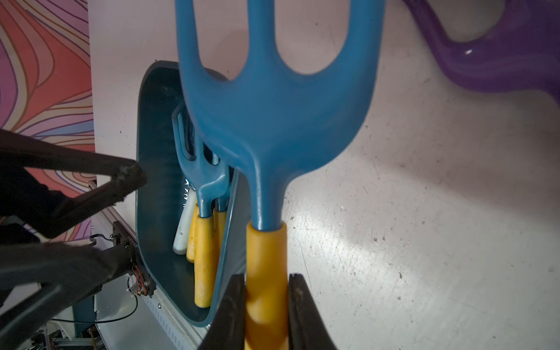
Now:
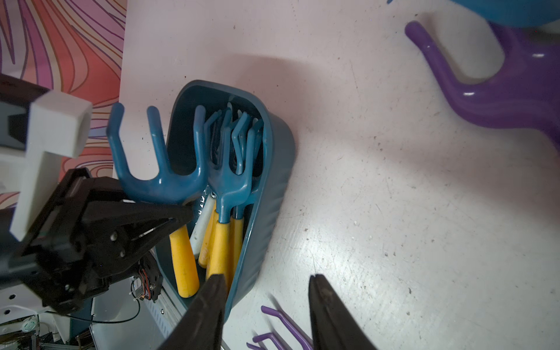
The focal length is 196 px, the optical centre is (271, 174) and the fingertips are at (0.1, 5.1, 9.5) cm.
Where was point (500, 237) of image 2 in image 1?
[496, 215]
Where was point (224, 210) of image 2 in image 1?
[203, 203]
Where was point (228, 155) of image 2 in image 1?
[202, 145]
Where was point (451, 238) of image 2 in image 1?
[443, 219]
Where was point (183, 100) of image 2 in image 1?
[151, 85]
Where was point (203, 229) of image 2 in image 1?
[188, 224]
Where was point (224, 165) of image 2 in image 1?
[199, 155]
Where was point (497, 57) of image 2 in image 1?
[495, 8]
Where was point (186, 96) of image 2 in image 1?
[152, 81]
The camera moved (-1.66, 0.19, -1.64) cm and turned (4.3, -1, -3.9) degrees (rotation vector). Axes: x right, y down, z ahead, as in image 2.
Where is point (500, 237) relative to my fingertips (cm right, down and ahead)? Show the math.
Same point in image 1: (496, 215)
Lens distortion: small, but non-square pixels can throw off triangulation
Depth ≈ 13.1 cm
Right of the camera ≈ 15.3 cm
Down from the camera ≈ 3.9 cm
Offset = (right, down, depth) - fingertips = (15.3, 3.9, 13.1) - (0.1, 5.1, 9.5) = (15.2, -1.2, 3.6) cm
Between the fingers? no
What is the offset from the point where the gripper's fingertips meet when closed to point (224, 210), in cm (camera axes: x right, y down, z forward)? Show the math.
Same point in image 1: (203, 203)
Lens distortion: small
With the camera's turn undone = (203, 203) rotated by (-4.3, 1, 3.9) degrees = (204, 213)
Parallax in x = 204 - 224 = -20 px
Pixels from centre = 204 - 271 = -67 px
Depth = (focal length · move right - pixels from centre · move ahead) / parallax = (196 · (-1.66) - (-67) · (-1.64)) / (-20) = (-325.36 - 109.88) / (-20) = -435.24 / (-20) = 21.8 cm
Right of the camera ≈ -5.3 cm
Down from the camera ≈ 3.7 cm
Offset = (right, down, depth) - fingertips = (-5.3, 3.7, 21.8) - (0.1, 5.1, 9.5) = (-5.4, -1.4, 12.3) cm
Between the fingers? no
